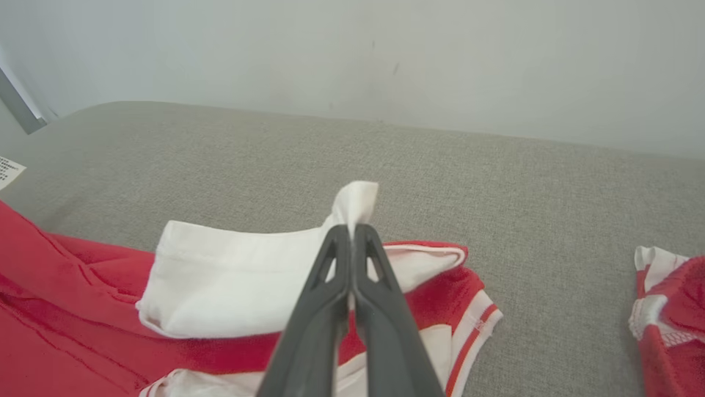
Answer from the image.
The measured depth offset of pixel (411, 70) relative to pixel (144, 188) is 189 mm.
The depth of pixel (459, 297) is 190 mm.
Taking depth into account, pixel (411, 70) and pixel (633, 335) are 429 mm apart.
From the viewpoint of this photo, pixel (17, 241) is 240 mm away.
